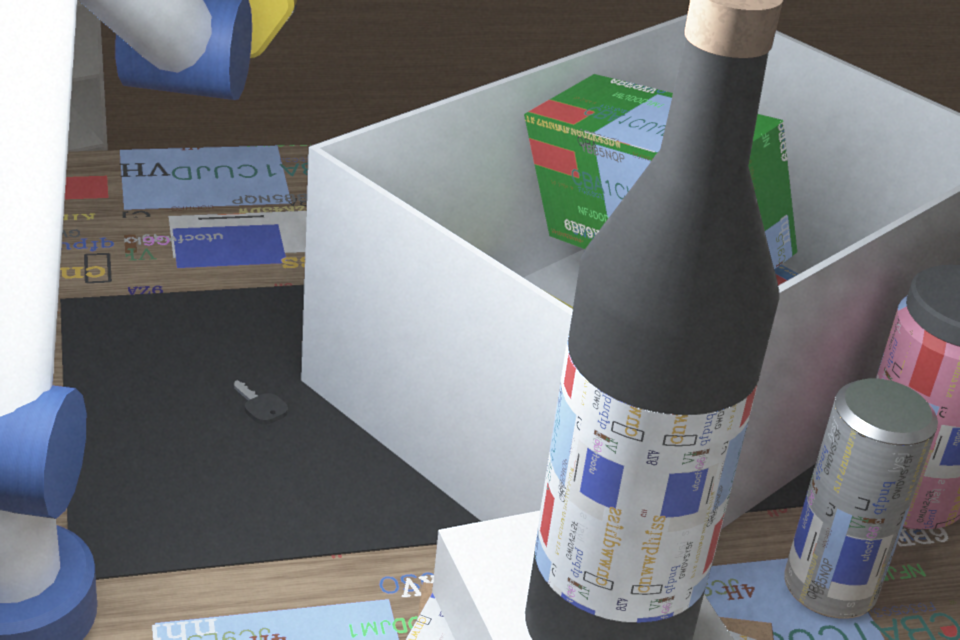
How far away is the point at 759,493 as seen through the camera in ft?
2.93

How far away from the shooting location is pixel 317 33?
11.455 ft

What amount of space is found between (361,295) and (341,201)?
0.06 metres

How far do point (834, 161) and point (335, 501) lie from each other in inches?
17.46

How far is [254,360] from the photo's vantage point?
38.09 inches

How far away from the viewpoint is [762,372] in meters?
0.81

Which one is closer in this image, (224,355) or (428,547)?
(428,547)

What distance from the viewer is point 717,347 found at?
0.54m

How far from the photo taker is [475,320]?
2.629 ft

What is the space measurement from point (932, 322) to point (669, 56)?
0.34m

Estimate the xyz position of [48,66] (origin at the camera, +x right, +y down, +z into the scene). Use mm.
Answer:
(-189, -111, 651)

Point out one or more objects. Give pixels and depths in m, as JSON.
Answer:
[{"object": "can", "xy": [859, 496], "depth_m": 0.774}]

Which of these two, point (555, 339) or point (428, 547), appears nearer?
point (555, 339)

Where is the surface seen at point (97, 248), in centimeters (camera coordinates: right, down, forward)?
(-27.2, -5.1, 106.0)

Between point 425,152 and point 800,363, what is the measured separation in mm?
265

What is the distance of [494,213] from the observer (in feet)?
3.31

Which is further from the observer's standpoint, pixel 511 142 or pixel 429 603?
pixel 511 142

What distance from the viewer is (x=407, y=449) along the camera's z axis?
0.89 meters
